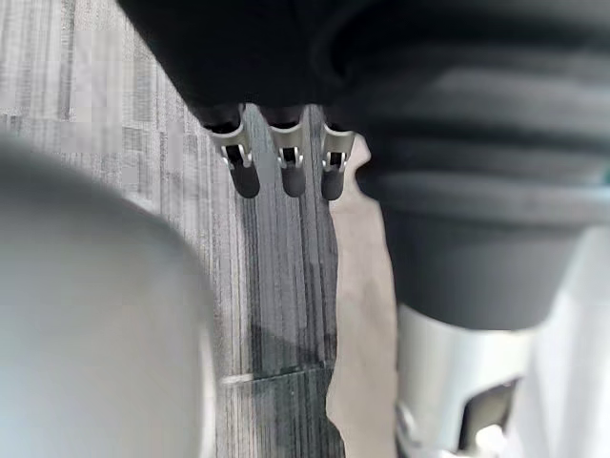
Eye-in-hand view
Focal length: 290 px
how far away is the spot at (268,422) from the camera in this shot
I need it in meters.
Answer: 0.502 meters.
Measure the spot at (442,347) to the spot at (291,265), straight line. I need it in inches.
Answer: I get 19.2 inches.
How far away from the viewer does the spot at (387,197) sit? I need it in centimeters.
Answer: Close to 5.9 centimeters.
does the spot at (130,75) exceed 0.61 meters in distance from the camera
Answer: No.
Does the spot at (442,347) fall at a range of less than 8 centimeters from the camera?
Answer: Yes.
